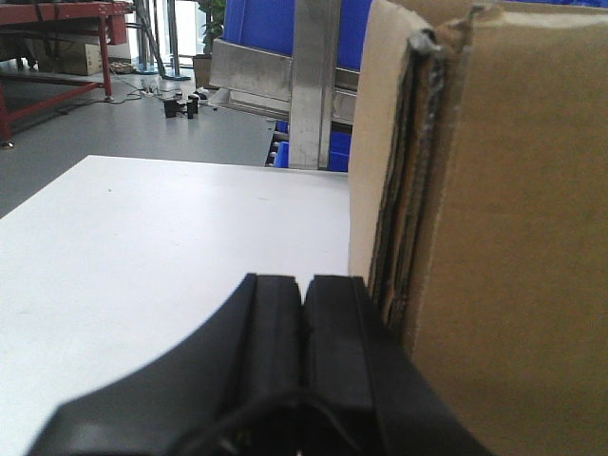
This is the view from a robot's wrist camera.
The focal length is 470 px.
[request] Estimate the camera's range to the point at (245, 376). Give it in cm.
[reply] 7.8
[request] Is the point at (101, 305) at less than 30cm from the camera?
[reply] Nope
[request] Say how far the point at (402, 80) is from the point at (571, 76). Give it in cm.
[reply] 3.5
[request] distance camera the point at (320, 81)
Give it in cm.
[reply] 69.2
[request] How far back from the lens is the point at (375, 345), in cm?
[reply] 8.5
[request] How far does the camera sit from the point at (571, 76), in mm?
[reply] 100
